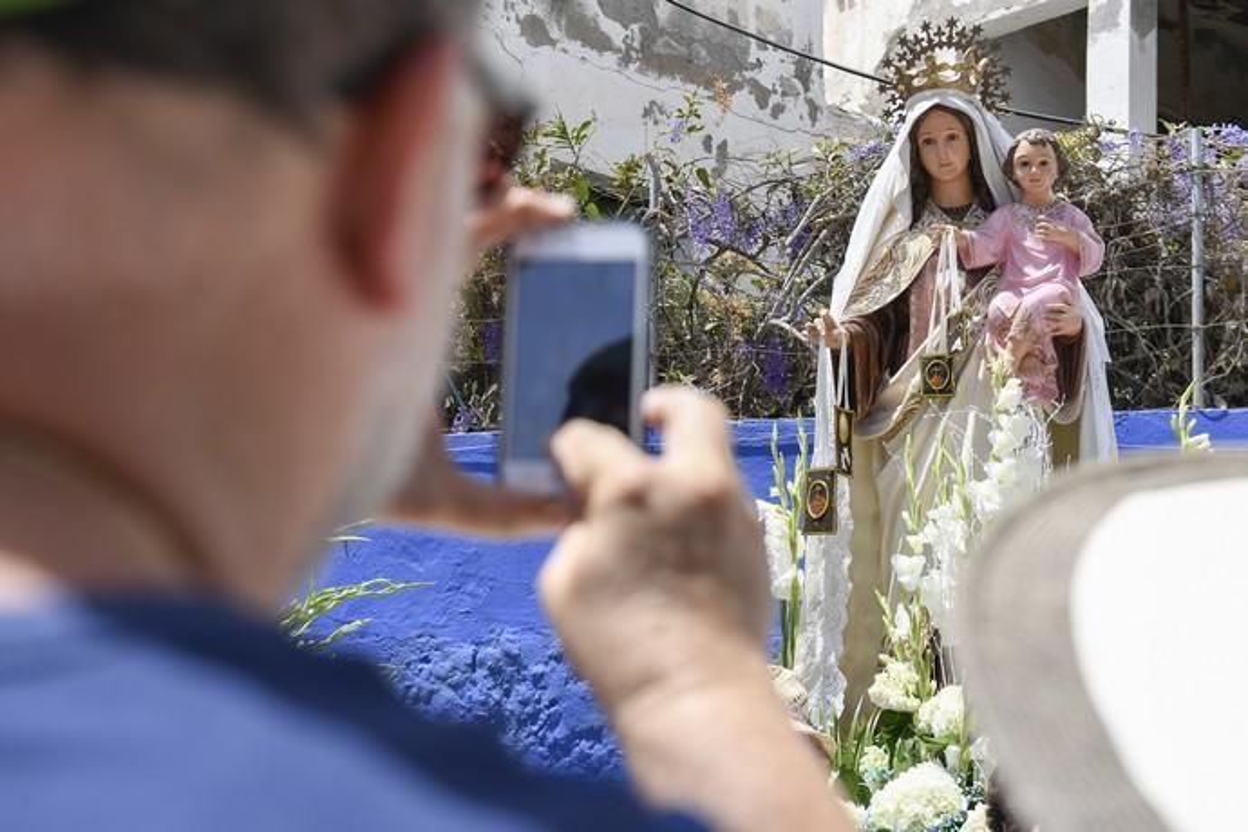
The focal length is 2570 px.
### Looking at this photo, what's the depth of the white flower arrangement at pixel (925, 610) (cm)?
It's about 518.4 centimetres away.

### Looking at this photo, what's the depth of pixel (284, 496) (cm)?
It's about 225.4 centimetres away.

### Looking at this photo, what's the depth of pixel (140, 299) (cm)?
It's about 222.0 centimetres away.

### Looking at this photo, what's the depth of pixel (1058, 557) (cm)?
It's about 244.9 centimetres away.

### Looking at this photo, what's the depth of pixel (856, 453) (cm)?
It's about 570.8 centimetres away.

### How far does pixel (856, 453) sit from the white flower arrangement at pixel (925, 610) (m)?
approx 0.615 metres

